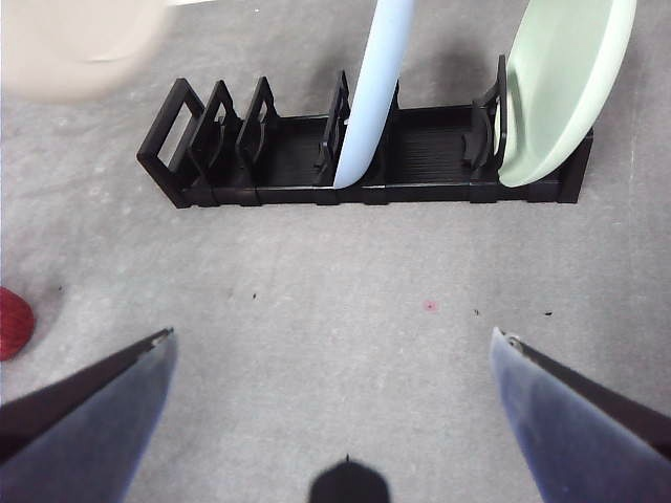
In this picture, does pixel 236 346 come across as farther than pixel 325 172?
No

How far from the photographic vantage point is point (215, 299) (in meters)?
0.436

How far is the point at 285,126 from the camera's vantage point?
525mm

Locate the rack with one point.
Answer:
[316, 157]

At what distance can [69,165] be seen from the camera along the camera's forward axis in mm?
593

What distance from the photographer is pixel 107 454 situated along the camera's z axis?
0.315 ft

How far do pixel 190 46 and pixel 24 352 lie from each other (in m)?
0.466

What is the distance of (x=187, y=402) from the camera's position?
385mm

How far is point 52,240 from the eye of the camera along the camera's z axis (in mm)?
525

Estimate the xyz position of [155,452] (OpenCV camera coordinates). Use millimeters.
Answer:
(-145, 157, 367)

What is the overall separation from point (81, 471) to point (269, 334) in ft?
1.045

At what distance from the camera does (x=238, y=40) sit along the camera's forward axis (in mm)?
669

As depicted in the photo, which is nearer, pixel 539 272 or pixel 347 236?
pixel 539 272

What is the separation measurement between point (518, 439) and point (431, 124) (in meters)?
0.416

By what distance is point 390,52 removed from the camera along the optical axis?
31.9cm

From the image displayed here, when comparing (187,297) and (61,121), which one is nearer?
(187,297)

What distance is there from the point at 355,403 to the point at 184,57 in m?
0.555

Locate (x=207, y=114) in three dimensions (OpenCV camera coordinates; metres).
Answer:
(-0.138, -0.137, 0.480)
